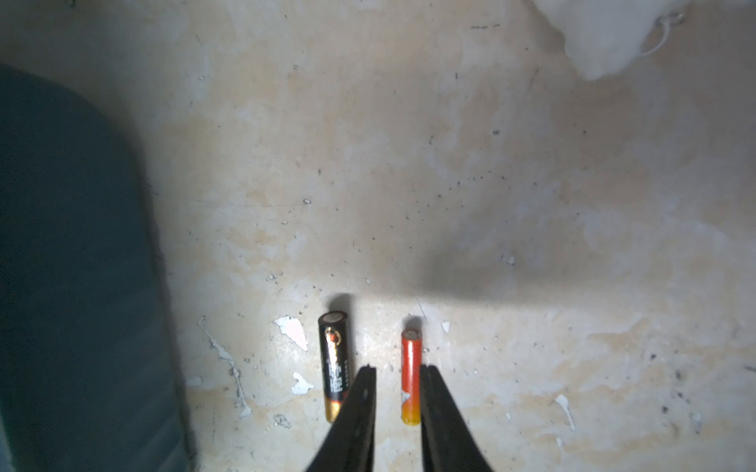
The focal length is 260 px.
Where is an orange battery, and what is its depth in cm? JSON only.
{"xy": [409, 378], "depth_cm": 12.6}
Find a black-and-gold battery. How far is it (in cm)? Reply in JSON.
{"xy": [336, 365], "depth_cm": 12.2}
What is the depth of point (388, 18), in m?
0.114
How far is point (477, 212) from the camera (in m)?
0.123
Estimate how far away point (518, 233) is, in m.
0.123
